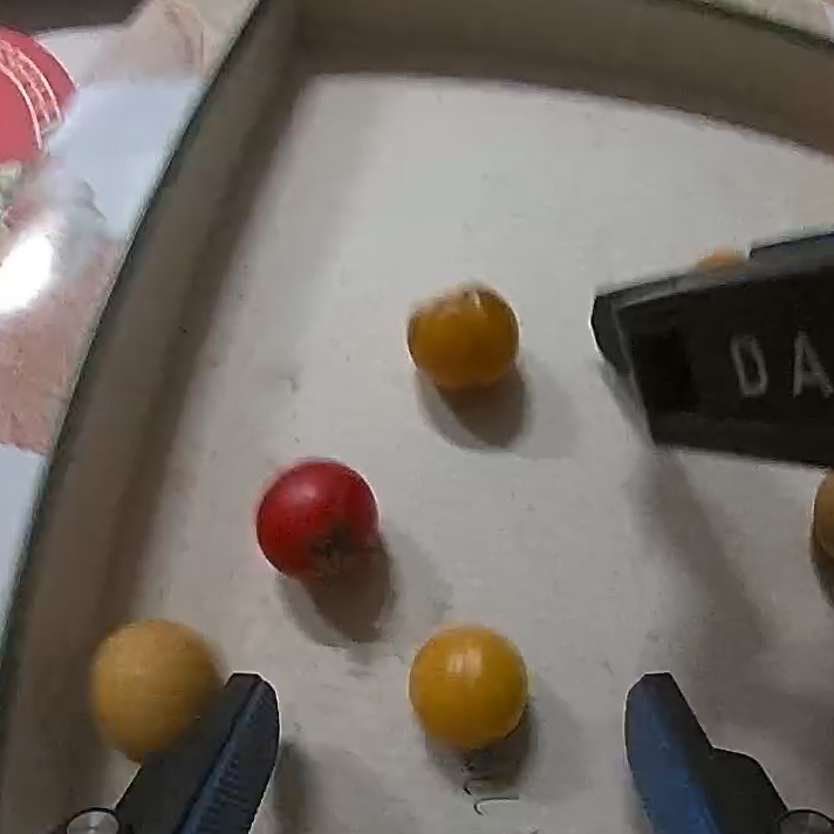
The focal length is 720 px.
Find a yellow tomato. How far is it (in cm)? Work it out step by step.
Location: (466, 685)
Edge pixels: (467, 626), (467, 750)
Span in pixels = 750 - 626 = 124 px
Physical span ≈ 2.2 cm
Depth = focal length · physical span / span in pixels = 720 · 2.2 / 124 = 12.8 cm
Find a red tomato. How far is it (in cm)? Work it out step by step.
Location: (316, 517)
Edge pixels: (261, 550), (367, 486)
Span in pixels = √((367 - 261)² + (550 - 486)²) = 124 px
Physical span ≈ 2.2 cm
Depth = focal length · physical span / span in pixels = 720 · 2.2 / 124 = 12.8 cm
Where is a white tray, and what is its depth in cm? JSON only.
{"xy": [401, 130], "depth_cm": 18.1}
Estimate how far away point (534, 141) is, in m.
0.18
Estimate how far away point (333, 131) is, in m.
0.18
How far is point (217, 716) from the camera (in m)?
0.10
